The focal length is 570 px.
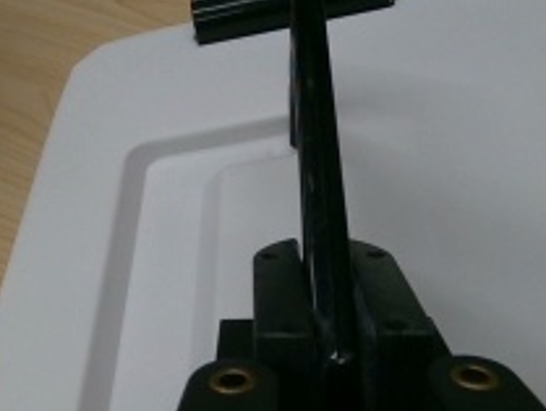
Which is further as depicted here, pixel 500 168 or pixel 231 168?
pixel 231 168

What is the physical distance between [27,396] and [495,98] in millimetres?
169

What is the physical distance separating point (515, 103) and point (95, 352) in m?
0.151

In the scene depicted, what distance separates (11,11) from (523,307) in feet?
0.918

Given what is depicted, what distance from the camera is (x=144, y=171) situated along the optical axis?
208mm

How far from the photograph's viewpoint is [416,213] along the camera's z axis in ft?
0.560

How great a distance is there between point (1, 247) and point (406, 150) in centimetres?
15.0

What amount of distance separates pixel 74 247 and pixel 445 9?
0.522 ft

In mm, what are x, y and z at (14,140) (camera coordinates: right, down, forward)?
(-109, -27, 241)

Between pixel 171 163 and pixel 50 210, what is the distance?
0.045 m

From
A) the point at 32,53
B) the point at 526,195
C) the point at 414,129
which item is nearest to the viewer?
the point at 526,195

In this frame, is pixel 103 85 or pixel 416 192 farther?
pixel 103 85

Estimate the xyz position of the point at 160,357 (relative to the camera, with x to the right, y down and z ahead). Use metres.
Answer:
(-0.032, 0.044, 0.161)

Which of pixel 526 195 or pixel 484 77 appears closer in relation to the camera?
pixel 526 195

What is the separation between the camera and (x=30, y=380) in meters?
0.157

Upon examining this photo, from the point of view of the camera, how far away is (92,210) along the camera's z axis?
0.193m

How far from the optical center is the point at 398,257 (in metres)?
0.163

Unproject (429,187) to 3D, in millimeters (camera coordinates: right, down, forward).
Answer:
(48, -5, 175)

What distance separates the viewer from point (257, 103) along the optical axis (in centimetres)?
20.8

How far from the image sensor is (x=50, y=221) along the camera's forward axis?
7.64 inches

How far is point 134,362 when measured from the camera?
162mm

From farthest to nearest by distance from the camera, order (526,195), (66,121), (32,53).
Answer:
(32,53), (66,121), (526,195)

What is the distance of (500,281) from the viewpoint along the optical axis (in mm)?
146
